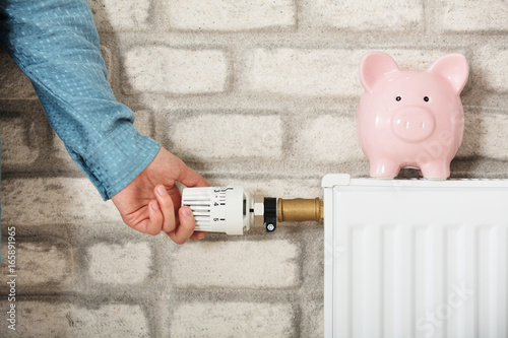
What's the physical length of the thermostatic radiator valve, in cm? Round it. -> 15 centimetres.
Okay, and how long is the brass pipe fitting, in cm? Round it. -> 5 centimetres.
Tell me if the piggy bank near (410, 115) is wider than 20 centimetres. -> No.
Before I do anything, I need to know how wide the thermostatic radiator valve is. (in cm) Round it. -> 5 centimetres.
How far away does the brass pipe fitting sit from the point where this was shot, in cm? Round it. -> 64 centimetres.
